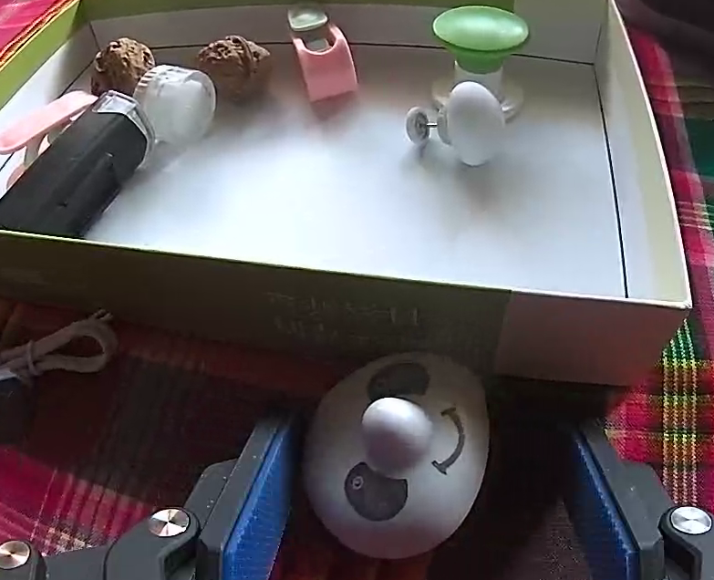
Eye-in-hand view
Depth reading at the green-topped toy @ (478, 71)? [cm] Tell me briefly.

Somewhere near 17.5 centimeters.

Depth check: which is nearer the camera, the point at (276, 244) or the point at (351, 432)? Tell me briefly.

Should be the point at (351, 432).

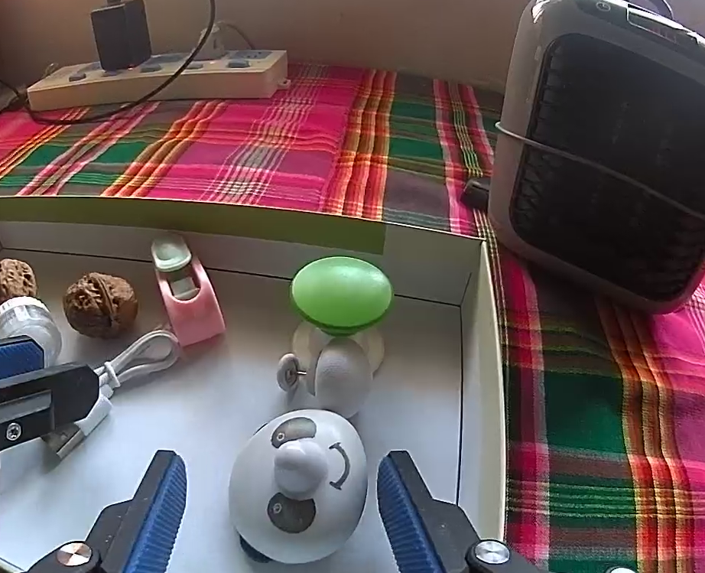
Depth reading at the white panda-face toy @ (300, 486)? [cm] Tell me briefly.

Somewhere near 11.1 centimeters.

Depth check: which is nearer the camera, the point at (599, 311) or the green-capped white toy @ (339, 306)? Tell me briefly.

Should be the green-capped white toy @ (339, 306).

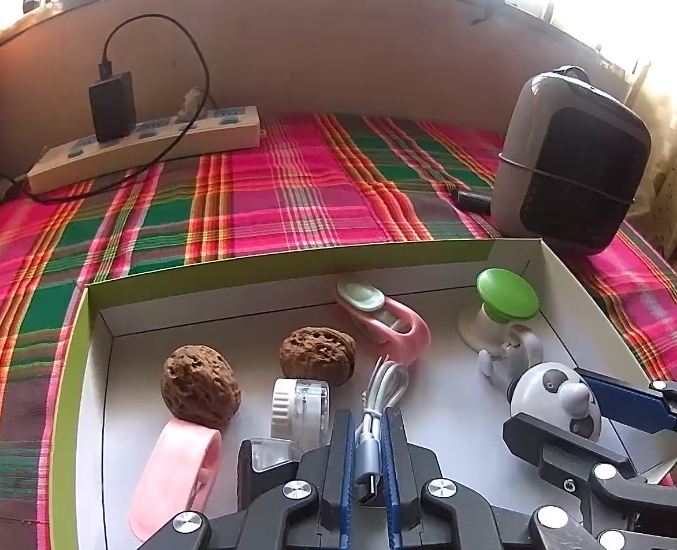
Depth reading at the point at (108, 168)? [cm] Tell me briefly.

Somewhere near 28.7 centimeters.

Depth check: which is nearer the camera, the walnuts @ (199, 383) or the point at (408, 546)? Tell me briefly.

Should be the point at (408, 546).

